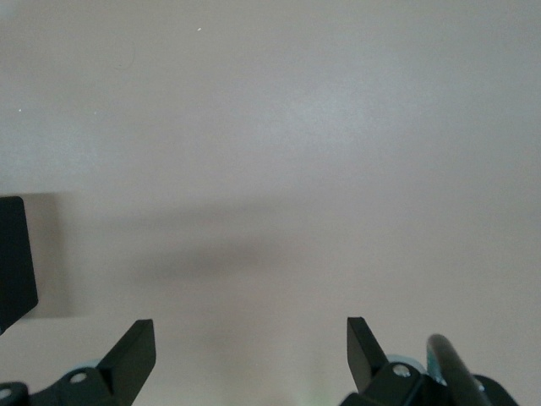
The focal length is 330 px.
distance camera to the box at x=15, y=263 = 58.2 centimetres
farther target (point x=478, y=68, point x=337, y=377) = point x=337, y=377
camera range to point x=203, y=86 = 58.4 centimetres
point x=101, y=313 z-depth = 65.5 centimetres
estimated depth of point x=321, y=281 = 63.6 centimetres
point x=146, y=84 observed depth = 58.5 centimetres
depth to point x=106, y=123 = 59.6 centimetres
measured distance point x=203, y=86 to the box at x=15, y=263 = 46.3 centimetres
